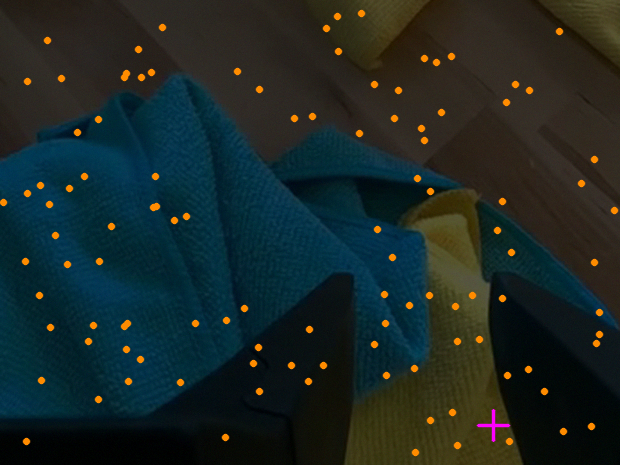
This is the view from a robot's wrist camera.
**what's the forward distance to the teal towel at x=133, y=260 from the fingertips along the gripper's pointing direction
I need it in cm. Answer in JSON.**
{"result_cm": 5.3}

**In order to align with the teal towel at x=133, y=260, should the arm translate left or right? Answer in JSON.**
{"result": "left"}

